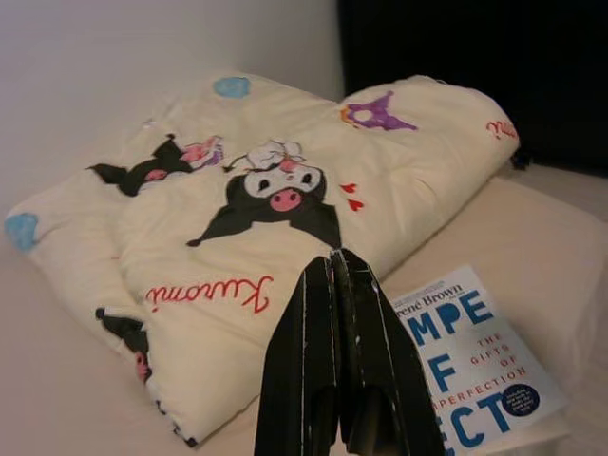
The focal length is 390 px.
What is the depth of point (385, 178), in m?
0.594
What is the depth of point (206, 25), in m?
0.916
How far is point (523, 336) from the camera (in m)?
0.495
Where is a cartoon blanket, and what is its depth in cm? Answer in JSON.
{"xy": [176, 244], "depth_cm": 54.8}
